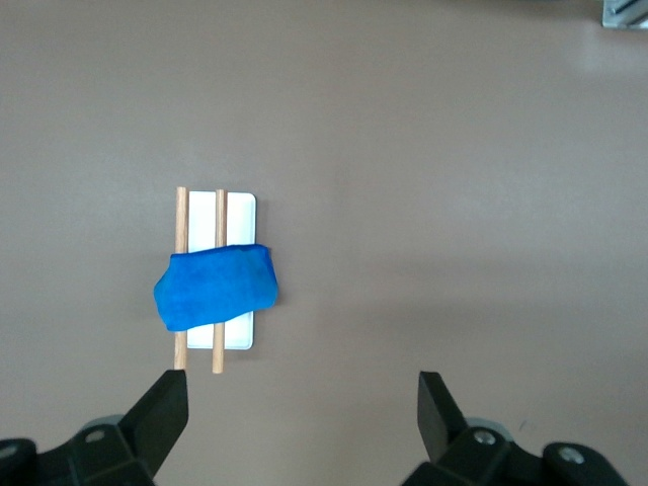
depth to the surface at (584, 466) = 9.2 cm
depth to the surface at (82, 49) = 58.2 cm
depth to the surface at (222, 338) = 52.0 cm
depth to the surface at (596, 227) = 63.3 cm
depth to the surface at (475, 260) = 62.7 cm
